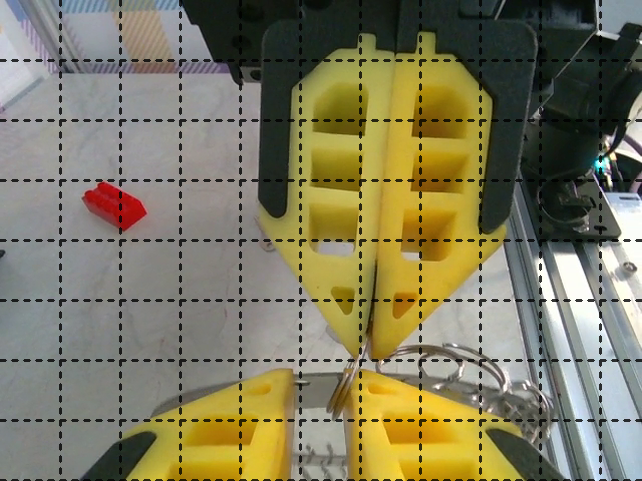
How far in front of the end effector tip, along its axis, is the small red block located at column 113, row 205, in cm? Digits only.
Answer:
31.0
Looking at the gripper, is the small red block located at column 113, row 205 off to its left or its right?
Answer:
left
